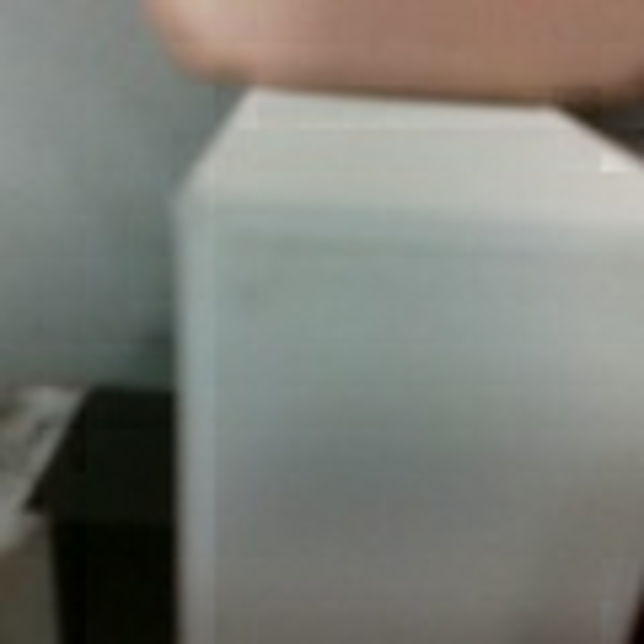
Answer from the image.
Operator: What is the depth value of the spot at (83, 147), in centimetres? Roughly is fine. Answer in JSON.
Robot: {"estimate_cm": 7}
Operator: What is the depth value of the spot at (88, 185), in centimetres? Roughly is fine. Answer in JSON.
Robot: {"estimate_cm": 7}
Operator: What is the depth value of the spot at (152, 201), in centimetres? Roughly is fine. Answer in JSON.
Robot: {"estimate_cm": 7}
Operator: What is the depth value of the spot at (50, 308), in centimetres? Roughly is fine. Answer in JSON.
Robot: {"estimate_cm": 7}
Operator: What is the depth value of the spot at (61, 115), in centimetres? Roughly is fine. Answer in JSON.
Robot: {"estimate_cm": 7}
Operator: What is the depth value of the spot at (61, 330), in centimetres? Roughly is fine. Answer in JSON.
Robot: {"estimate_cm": 7}
